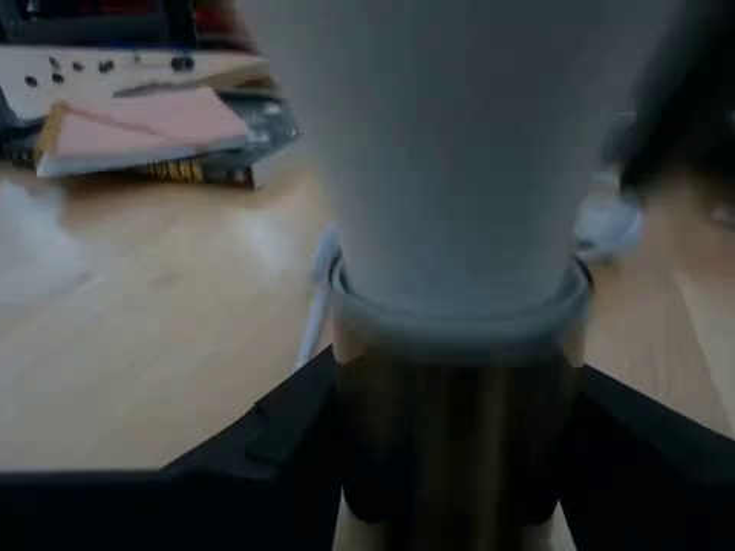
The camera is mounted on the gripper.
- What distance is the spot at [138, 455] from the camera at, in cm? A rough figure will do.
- 14 centimetres
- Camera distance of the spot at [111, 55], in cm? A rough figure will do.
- 85 centimetres
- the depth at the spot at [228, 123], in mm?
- 372 millimetres
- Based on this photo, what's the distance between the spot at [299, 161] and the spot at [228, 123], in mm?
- 61 millimetres
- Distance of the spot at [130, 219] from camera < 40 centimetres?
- Yes
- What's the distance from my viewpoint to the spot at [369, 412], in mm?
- 71 millimetres
